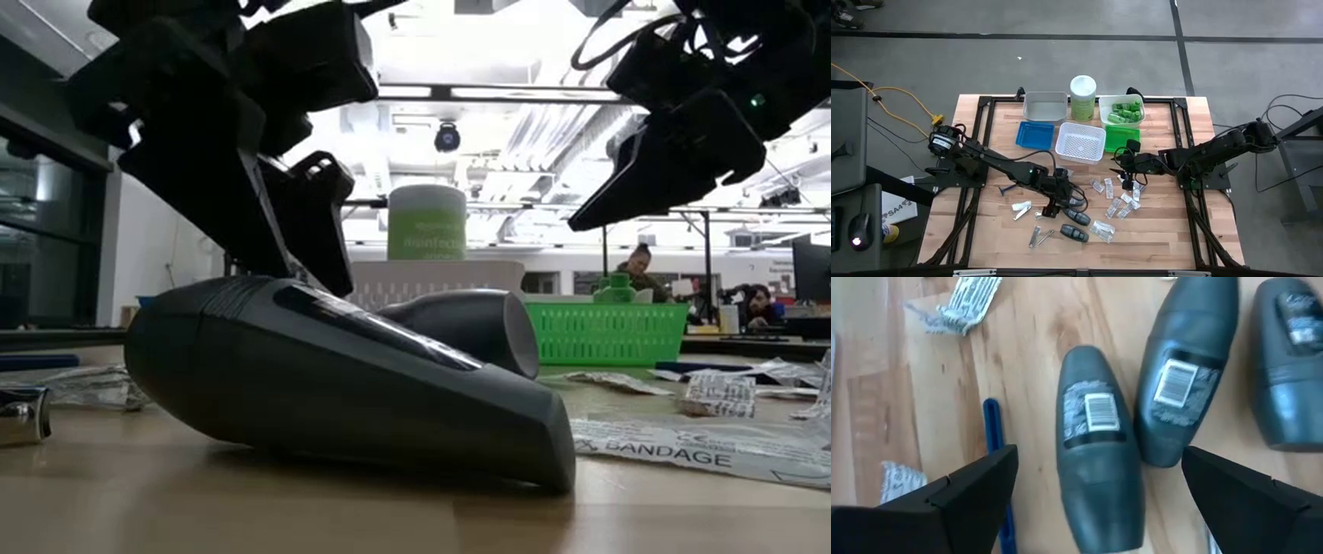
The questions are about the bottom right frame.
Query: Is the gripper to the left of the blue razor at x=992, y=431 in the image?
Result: No
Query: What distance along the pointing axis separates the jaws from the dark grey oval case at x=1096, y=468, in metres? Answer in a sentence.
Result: To be level with the dark grey oval case at x=1096, y=468, the gripper must still advance 0.009 metres.
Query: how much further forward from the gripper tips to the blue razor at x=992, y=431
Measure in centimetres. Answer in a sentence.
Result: Only counting the approach direction, the blue razor at x=992, y=431 is forward of the fingertip plane by 4.8 centimetres.
